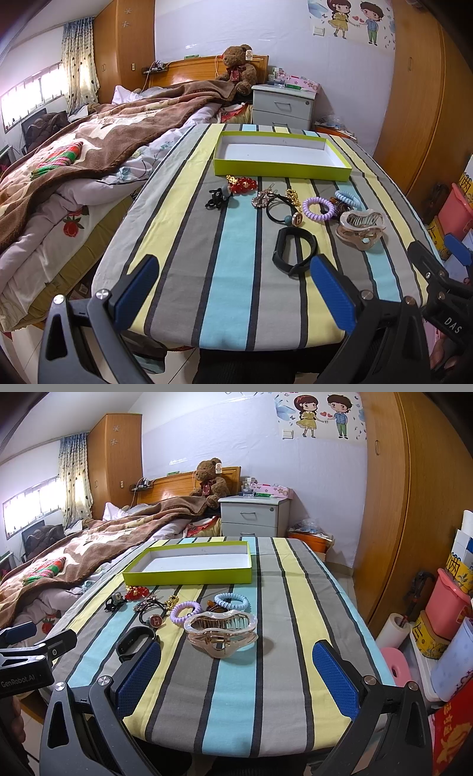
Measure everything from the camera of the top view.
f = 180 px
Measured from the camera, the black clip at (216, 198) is 27 centimetres away.
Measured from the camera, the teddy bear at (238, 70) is 107 centimetres away.
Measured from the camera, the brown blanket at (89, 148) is 57 centimetres away.
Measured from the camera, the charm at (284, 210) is 27 centimetres away.
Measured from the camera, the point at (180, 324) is 15 centimetres away.
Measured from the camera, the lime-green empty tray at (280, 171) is 33 centimetres away.
